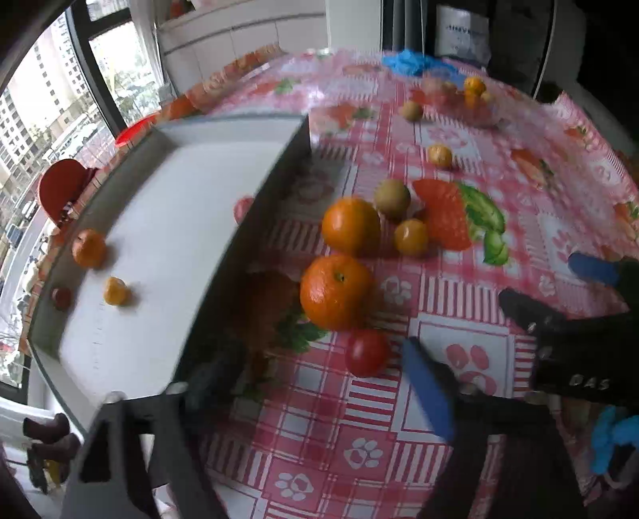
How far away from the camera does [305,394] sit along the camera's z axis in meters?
0.119

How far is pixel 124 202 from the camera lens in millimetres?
201

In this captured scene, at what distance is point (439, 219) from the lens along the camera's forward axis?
0.545ft

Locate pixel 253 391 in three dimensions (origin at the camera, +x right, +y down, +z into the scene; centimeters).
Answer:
(-3.8, 6.5, 12.1)

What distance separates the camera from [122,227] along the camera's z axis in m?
0.182

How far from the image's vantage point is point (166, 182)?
206mm

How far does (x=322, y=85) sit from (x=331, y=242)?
0.322 m

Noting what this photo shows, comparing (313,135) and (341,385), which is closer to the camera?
(341,385)

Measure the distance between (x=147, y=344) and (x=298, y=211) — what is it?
0.472 ft

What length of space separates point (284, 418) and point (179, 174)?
24.0 cm

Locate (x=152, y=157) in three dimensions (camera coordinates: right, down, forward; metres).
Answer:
(-0.214, -0.145, 0.231)

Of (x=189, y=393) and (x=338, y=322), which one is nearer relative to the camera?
(x=189, y=393)

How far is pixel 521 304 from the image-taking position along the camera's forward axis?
10.8cm

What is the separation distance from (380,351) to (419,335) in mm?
34

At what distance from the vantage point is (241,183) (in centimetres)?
19.1

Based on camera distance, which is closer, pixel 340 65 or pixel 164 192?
pixel 164 192

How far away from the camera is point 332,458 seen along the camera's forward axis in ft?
0.330

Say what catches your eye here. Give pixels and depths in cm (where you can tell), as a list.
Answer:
- cherry tomato (366, 351): 11.0 cm
- small yellow fruit (410, 236): 14.0 cm
- grey tray (260, 224): 15.7 cm
- tangerine (89, 248)
- brownish-green fruit (392, 198): 15.1 cm
